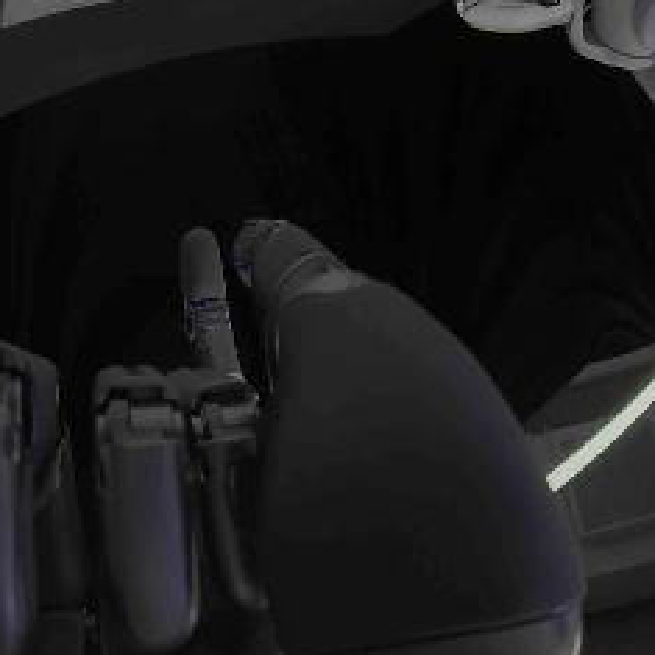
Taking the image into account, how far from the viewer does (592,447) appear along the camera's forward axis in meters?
1.505

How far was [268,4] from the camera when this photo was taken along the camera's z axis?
38.1 cm

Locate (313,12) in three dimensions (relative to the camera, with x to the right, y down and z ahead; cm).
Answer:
(-1.4, -37.1, 47.9)

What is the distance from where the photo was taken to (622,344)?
4.093 feet

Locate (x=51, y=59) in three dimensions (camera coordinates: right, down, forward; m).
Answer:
(-0.230, -0.185, 0.232)

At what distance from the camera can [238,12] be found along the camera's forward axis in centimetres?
36.3

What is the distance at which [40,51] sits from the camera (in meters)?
0.212

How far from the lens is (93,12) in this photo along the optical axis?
214 mm

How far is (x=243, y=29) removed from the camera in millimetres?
420

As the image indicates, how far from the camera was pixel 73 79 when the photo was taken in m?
0.281

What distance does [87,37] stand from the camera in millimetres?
241
